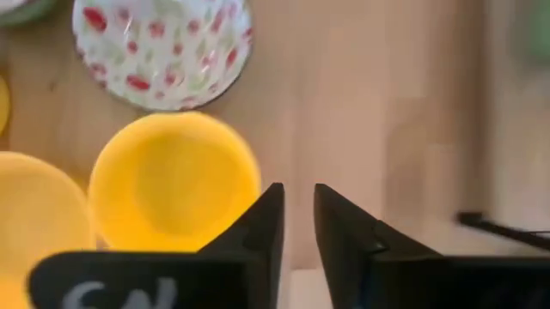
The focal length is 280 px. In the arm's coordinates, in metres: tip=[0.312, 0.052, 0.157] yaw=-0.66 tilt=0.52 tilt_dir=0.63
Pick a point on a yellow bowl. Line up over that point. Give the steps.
Yellow bowl: pixel (174, 183)
Spot straight below the gripper: (259, 196)
Offset right in the picture ≈ -0.073 m
Offset up in the picture ≈ 0.011 m
Picture right, in the arm's axes = (cos(yaw), sin(yaw)) = (cos(-0.66), sin(-0.66)) = (0.790, -0.613)
Picture up, in the arm's axes = (-sin(yaw), cos(yaw)) = (0.613, 0.790)
Move = offset right · picture right + offset up · picture up = -0.073 · (0.790, -0.613) + 0.011 · (0.613, 0.790) = (-0.051, 0.053) m
Target = tip + move = (0.312, 0.052) + (-0.051, 0.053) = (0.261, 0.105) m
Distance to move = √((-0.051)² + 0.053²) = 0.074 m
Lined up before the move (within 0.02 m)? 0.074 ≥ 0.02, so no
